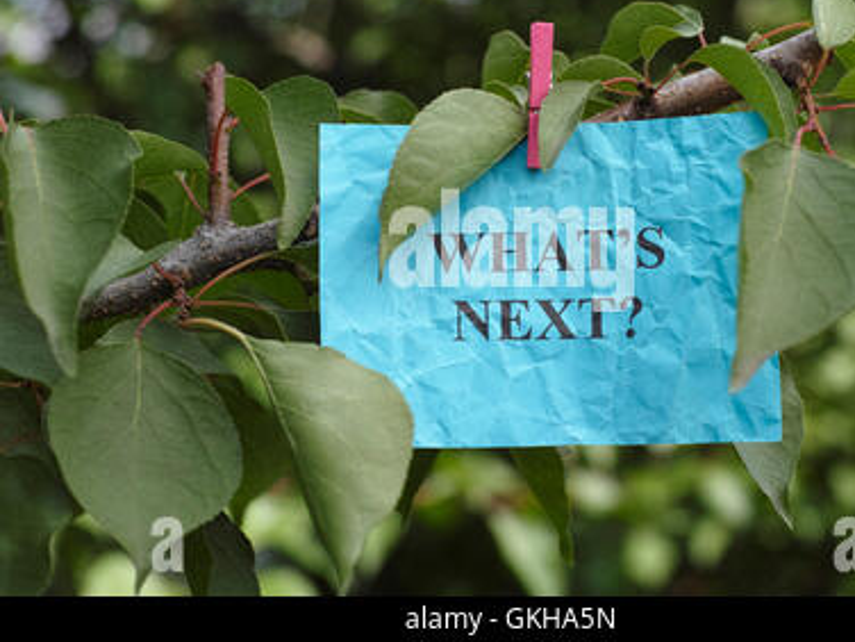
- how long the wooden clothespin peg seen at 537,83 is? Reply in plain English.
- Measured end to end, the wooden clothespin peg seen at 537,83 is approximately 1.4 inches.
- Give me the direct distance from the twig seen at 260,237 to the large green leaf seen at 337,438. Reply in plain English.
- The direct distance between the twig seen at 260,237 and the large green leaf seen at 337,438 works out to 2.5 inches.
- What's the camera depth reading for the blue paper note seen at 549,283? Reply in plain English.
- Seen from the camera, the blue paper note seen at 549,283 lies at a depth of 14.9 inches.
- What's the blue paper note seen at 549,283's width? Reply in plain English.
- A gripper closing on the blue paper note seen at 549,283 needs an opening of about 3.9 inches.
